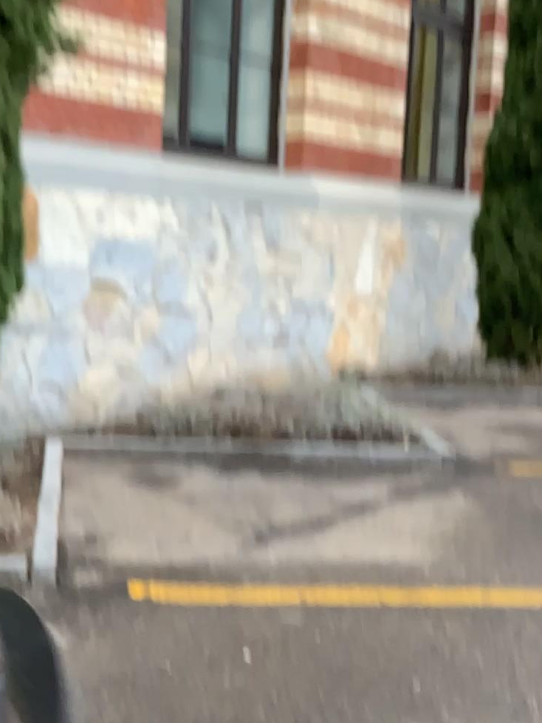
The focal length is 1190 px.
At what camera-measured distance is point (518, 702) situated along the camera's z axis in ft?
11.3

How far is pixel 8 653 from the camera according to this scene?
3.29ft

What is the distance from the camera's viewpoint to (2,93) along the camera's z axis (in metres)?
4.55

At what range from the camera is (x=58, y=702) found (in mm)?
957

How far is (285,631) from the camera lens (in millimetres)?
3930
